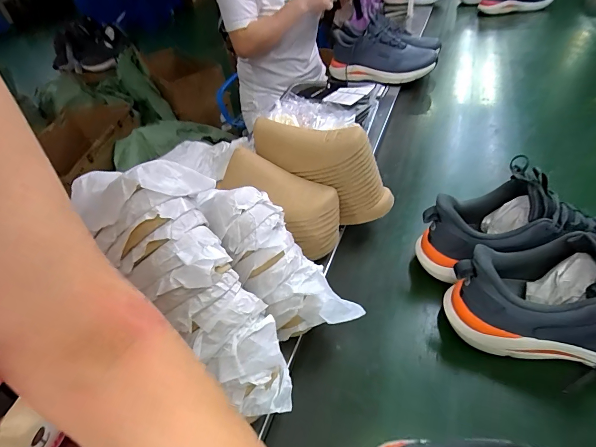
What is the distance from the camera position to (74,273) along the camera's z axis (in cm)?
17.7

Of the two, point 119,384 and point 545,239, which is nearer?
point 119,384

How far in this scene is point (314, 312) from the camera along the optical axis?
0.418 m

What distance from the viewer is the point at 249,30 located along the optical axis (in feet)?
3.394

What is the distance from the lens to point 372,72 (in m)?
1.034

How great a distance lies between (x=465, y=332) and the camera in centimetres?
44.4

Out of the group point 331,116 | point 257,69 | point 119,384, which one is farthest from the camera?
point 257,69

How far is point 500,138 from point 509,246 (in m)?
0.470

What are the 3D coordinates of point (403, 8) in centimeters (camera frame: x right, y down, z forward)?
(54.9, -111.5, 177.9)

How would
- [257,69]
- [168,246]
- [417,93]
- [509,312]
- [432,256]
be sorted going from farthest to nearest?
1. [257,69]
2. [417,93]
3. [432,256]
4. [509,312]
5. [168,246]

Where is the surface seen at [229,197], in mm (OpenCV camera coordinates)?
(-75, -29, 379)

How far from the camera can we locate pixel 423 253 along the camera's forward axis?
1.712ft

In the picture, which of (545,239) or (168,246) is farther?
(545,239)

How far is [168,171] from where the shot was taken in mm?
328

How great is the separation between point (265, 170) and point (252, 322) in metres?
0.268

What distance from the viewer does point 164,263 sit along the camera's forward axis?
12.10 inches

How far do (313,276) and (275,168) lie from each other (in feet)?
0.690

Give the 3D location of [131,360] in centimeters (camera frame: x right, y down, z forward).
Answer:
(-9.3, 7.7, 19.2)

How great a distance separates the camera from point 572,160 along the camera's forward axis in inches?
26.99

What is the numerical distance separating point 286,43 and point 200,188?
892 millimetres

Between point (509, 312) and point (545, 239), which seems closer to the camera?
point (509, 312)

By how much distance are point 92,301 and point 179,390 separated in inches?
2.76

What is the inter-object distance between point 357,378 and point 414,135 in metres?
0.645
